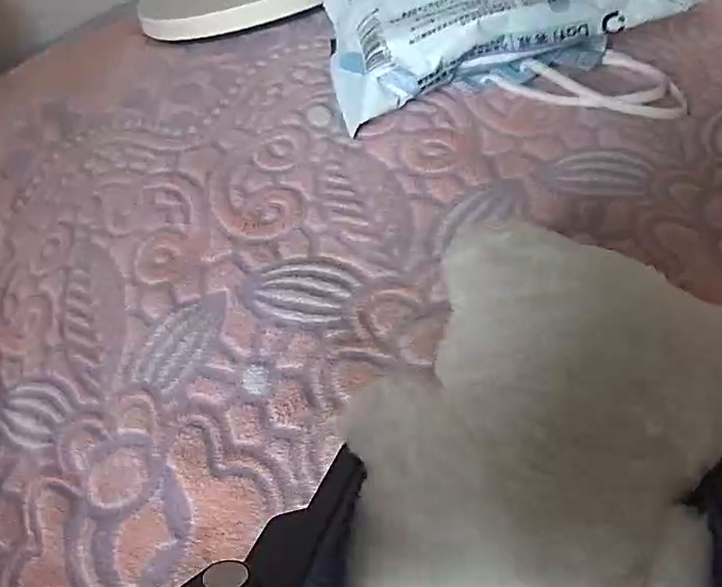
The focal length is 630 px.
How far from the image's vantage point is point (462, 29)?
0.206m

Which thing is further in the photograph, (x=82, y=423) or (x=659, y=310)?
(x=82, y=423)

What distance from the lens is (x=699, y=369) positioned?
10.0cm

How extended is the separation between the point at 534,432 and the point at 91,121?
26.1 cm

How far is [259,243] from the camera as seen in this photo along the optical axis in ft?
0.660

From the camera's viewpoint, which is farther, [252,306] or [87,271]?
[87,271]

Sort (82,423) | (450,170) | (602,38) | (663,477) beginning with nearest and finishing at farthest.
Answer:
(663,477), (82,423), (450,170), (602,38)

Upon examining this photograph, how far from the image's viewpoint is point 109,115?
27.6 cm

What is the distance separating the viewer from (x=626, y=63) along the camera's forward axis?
21.8cm

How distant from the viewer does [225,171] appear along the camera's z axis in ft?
0.748

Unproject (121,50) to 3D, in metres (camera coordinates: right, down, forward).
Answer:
(-0.139, -0.130, 0.314)

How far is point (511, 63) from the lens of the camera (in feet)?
0.717

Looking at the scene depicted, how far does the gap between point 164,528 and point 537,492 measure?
0.101 metres

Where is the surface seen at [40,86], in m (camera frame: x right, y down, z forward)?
(-0.190, -0.113, 0.315)

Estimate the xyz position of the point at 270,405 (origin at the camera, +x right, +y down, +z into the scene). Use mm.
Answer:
(-24, 29, 164)

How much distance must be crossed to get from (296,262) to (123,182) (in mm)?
97

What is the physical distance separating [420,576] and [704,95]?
19.9cm

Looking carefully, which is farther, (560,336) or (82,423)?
(82,423)

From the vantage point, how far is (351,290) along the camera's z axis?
0.595 ft

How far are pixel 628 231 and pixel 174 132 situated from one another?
0.601 feet

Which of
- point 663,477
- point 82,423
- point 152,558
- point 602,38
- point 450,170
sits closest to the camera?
point 663,477

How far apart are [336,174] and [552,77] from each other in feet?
0.283

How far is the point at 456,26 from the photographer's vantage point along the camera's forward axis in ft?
0.679
